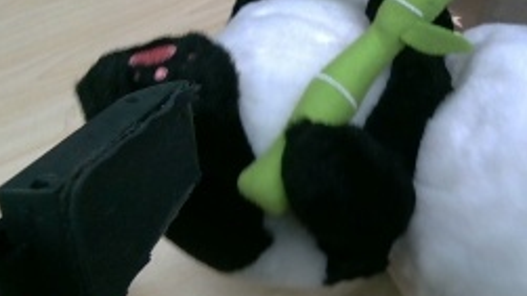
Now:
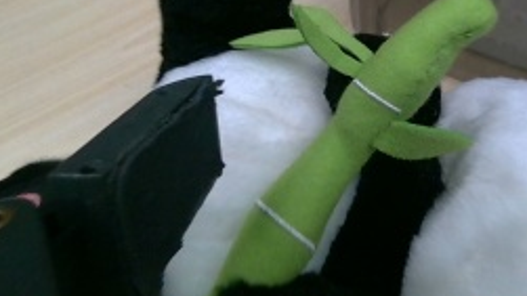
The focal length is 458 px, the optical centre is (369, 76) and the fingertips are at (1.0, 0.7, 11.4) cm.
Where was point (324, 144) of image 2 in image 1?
[366, 38]
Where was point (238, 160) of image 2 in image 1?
[299, 53]
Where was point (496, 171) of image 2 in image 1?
[491, 67]
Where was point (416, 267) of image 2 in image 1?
[429, 136]
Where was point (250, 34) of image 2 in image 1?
out of view
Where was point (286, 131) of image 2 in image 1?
[336, 37]
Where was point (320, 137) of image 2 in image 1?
[362, 36]
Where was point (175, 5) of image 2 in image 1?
out of view
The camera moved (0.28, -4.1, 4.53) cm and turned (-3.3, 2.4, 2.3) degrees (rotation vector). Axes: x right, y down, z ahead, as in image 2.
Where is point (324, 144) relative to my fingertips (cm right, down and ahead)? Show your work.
In image 1: (366, 38)
Lens distortion: small
With the camera's turn undone = (366, 38) rotated by (3.3, -2.4, -2.3) degrees = (345, 12)
Parallax in y = 12 − 144 = -132 px
Pixels from centre = 12 − 76 = -64 px
Depth = (focal length × move down − pixels from centre × move ahead) ÷ parallax = (458 × (-4.1) − (-64) × 4.53) ÷ (-132) = (-1877.8 − (-289.92)) ÷ (-132) = -1587.88 ÷ (-132) = 12.0 cm
Right of the camera = (x − centre x) × depth ÷ focal length = (324 − 369) × 12.0 ÷ 458 = -1.2 cm
Down from the camera = (y − centre y) × depth ÷ focal length = (144 − 76) × 12.0 ÷ 458 = 1.8 cm
Offset = (right, down, depth) − fingertips = (-1.2, 1.8, 12.0) − (1.0, 0.7, 11.4) = (-2.2, 1.1, 0.6) cm
Between the fingers? maybe
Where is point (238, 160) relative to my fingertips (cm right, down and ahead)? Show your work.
In image 1: (299, 53)
Lens distortion: small
With the camera's turn undone = (299, 53) rotated by (3.3, -2.4, -2.3) degrees = (277, 29)
Parallax in y = 29 − 160 = -131 px
Pixels from centre = 29 − 76 = -47 px
Depth = (focal length × move down − pixels from centre × move ahead) ÷ parallax = (458 × (-4.1) − (-47) × 4.53) ÷ (-131) = (-1877.8 − (-212.91)) ÷ (-131) = -1664.89 ÷ (-131) = 12.7 cm
Right of the camera = (x − centre x) × depth ÷ focal length = (238 − 369) × 12.7 ÷ 458 = -3.6 cm
Down from the camera = (y − centre y) × depth ÷ focal length = (160 − 76) × 12.7 ÷ 458 = 2.3 cm
Offset = (right, down, depth) − fingertips = (-3.6, 2.3, 12.7) − (1.0, 0.7, 11.4) = (-4.6, 1.6, 1.3) cm
Between the fingers? no
